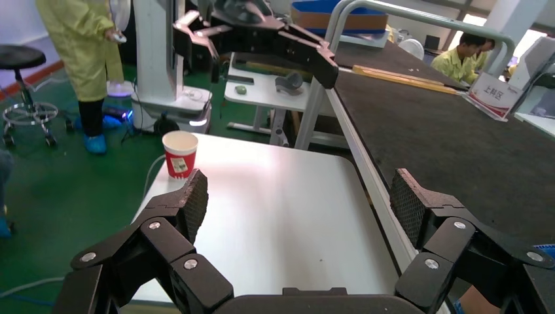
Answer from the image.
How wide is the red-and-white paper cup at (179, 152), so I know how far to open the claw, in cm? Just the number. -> 7.4
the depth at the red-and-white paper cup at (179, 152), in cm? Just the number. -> 70.4
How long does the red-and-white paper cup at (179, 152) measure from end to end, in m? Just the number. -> 0.127
